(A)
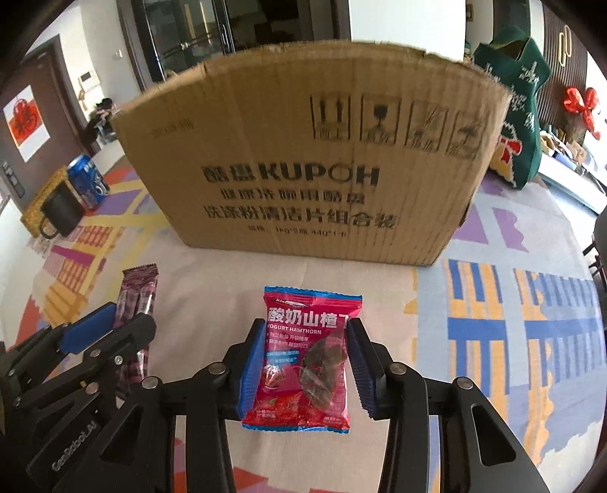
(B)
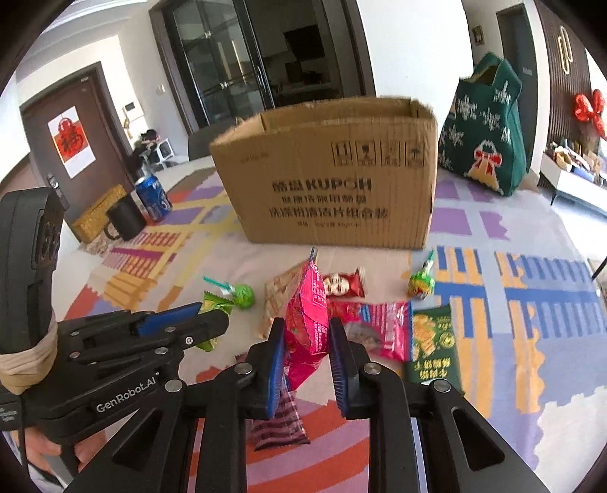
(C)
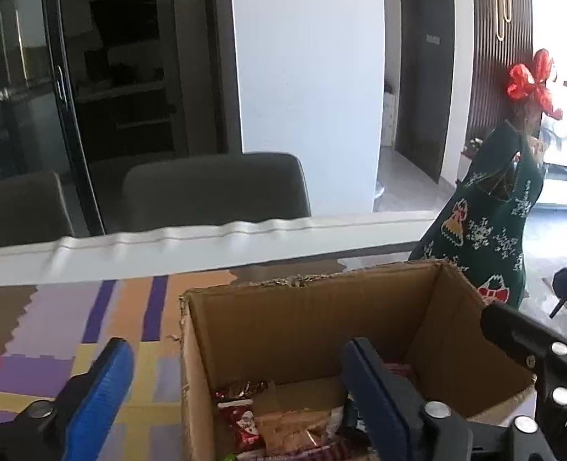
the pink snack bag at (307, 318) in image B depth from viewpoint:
9.9 cm
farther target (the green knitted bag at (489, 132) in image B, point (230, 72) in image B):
point (230, 72) in image B
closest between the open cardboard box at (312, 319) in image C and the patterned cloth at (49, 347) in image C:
the open cardboard box
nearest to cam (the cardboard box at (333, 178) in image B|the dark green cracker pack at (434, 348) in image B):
the dark green cracker pack
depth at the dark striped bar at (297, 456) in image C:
23.3 cm
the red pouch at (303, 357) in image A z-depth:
10.3 cm
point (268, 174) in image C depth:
64.9 cm
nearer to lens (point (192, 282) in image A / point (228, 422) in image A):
point (228, 422) in image A
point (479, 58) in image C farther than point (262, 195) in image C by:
124.4 cm
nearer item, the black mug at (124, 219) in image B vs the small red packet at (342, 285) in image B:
the small red packet
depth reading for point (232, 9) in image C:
101.8 cm
